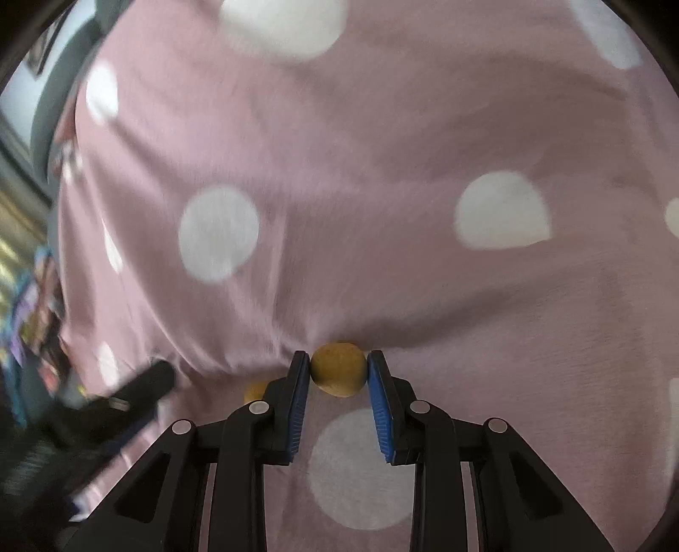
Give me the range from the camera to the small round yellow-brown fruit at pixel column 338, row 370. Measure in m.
0.109 meters.
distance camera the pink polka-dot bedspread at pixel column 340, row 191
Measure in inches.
6.6 inches.
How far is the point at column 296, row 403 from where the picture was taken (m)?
0.083 meters.
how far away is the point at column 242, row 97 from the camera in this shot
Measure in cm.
12.1 centimeters.
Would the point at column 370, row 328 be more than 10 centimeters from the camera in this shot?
Yes.
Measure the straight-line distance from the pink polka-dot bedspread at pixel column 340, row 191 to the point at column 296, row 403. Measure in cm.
13.6 centimeters.
